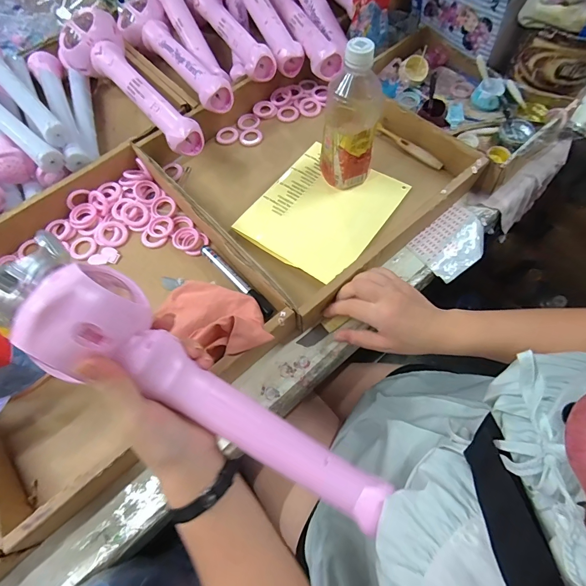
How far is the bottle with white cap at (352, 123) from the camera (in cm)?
46.5
